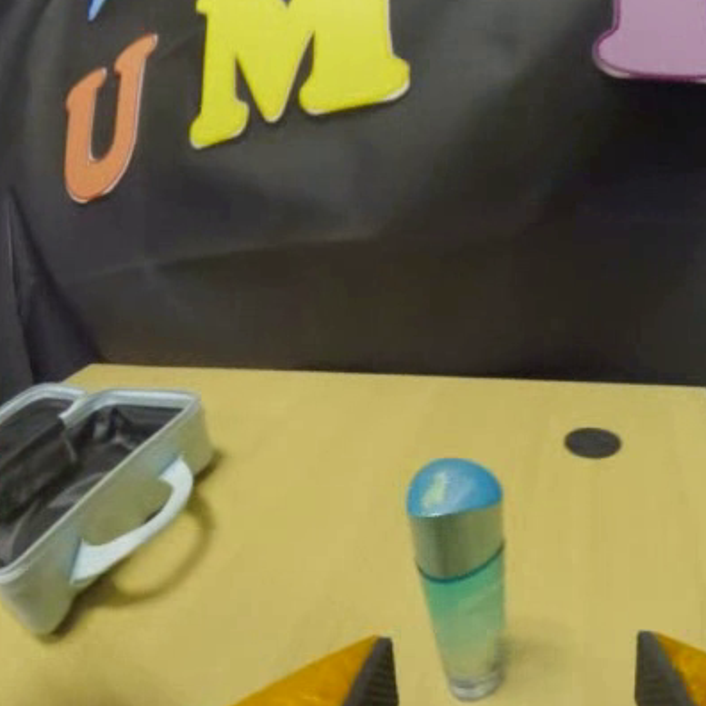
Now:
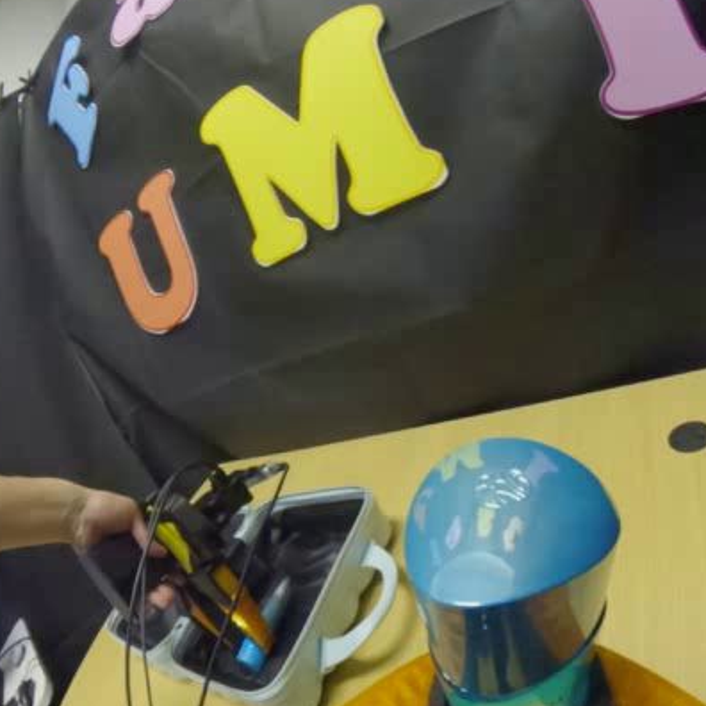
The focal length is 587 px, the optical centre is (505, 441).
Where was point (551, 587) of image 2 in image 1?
moved
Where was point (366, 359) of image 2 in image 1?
[270, 278]
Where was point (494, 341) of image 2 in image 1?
[410, 288]
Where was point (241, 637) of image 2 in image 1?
[17, 517]
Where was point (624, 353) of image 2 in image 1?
[547, 337]
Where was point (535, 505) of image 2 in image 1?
moved
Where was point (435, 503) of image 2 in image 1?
moved
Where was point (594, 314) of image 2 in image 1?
[528, 283]
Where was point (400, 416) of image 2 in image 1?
[283, 353]
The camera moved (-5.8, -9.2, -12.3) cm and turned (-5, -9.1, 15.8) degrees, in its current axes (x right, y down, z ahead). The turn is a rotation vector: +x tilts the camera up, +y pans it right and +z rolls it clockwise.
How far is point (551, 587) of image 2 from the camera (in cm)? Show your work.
Same point in image 1: it moved, so can't triangulate
Estimated depth ≈ 8.2 cm
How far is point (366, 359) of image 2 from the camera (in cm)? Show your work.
Same point in image 1: (270, 278)
Lens distortion: too large to triangulate
Estimated depth ≈ 88.3 cm
